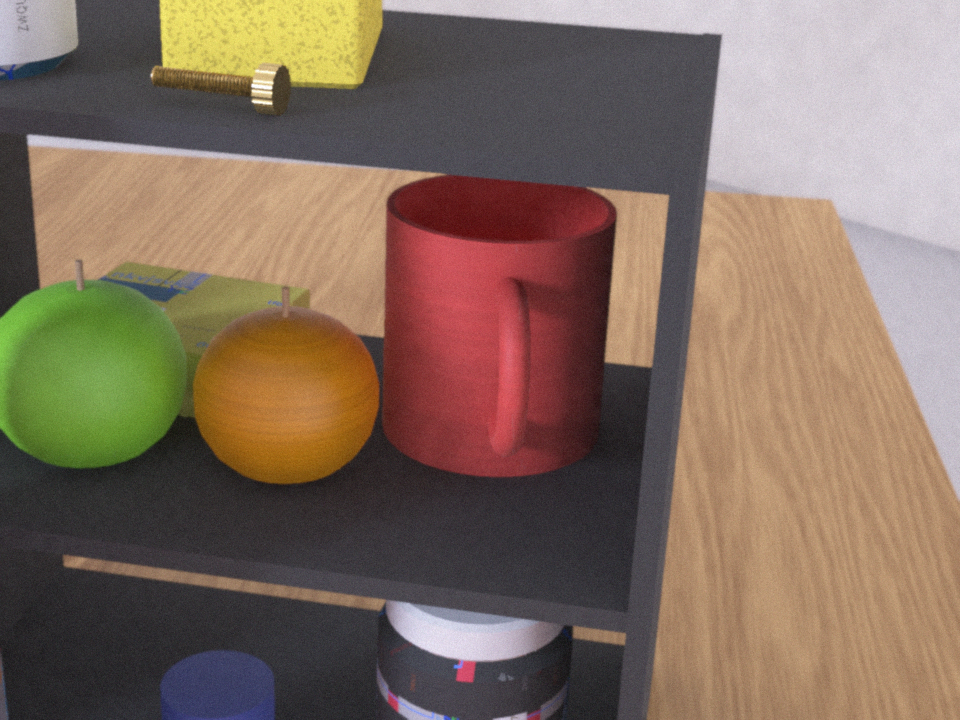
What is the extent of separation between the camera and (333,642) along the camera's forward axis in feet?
2.14

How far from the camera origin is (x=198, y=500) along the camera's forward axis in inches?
19.24

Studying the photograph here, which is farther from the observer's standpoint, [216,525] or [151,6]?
[151,6]

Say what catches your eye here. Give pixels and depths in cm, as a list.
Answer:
- bolt (259, 87): 40.6 cm

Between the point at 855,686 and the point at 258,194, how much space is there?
2.526 ft

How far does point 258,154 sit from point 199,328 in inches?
6.52

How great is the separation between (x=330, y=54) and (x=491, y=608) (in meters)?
0.17

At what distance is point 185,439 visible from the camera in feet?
1.73

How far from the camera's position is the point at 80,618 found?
66.2 cm

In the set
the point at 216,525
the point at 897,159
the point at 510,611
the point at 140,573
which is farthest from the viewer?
the point at 897,159

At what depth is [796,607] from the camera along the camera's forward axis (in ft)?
2.33

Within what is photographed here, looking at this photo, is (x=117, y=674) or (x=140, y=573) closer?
(x=117, y=674)

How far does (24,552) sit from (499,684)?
10.53 inches

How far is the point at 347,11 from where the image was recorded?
1.428 ft

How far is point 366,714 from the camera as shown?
1.994ft

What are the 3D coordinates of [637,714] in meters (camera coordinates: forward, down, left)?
(0.451, 0.109, -0.049)

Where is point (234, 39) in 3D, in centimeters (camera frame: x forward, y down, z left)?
(43.9, -9.6, 7.4)

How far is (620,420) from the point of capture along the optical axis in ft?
1.83
